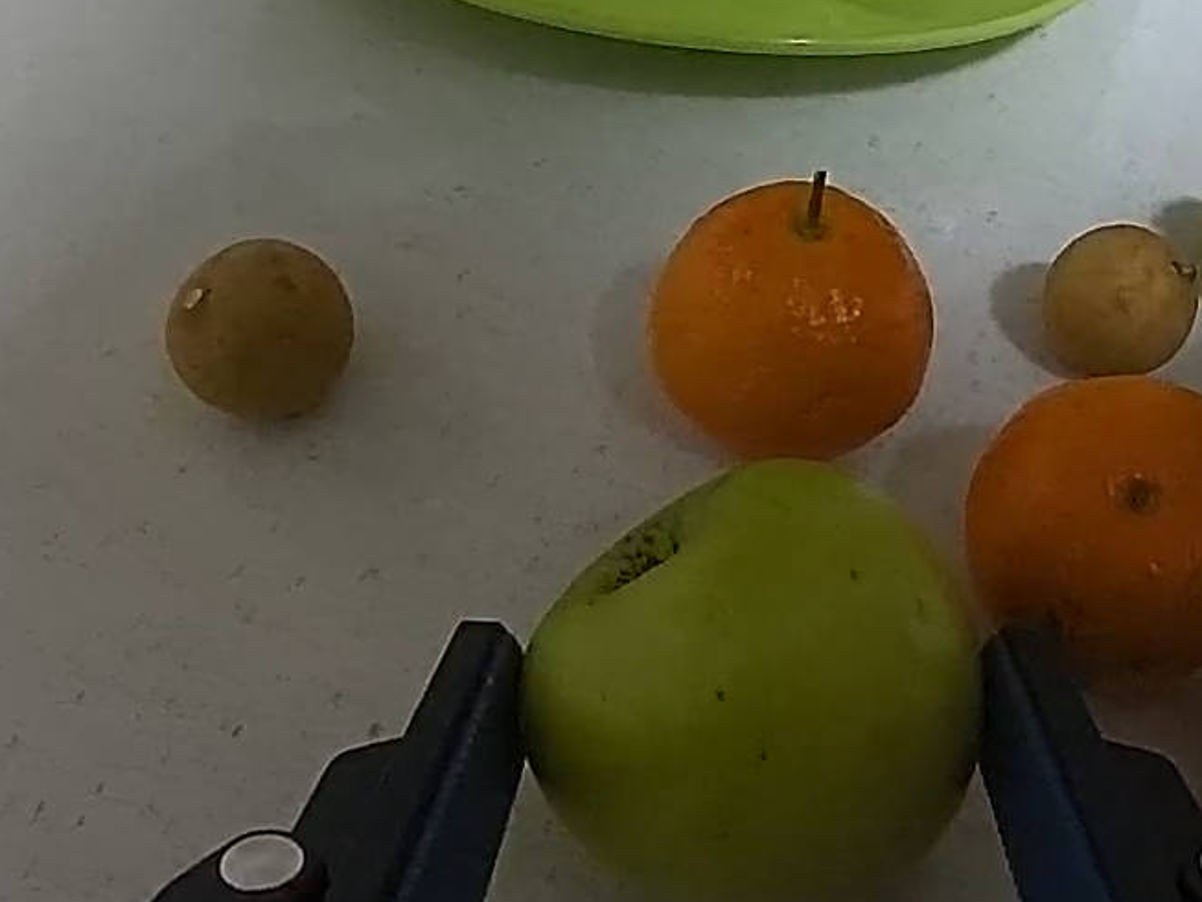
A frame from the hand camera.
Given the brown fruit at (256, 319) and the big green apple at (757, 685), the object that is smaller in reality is the brown fruit.
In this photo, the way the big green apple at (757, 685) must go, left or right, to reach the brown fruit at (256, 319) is left.
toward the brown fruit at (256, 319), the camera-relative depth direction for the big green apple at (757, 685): farther
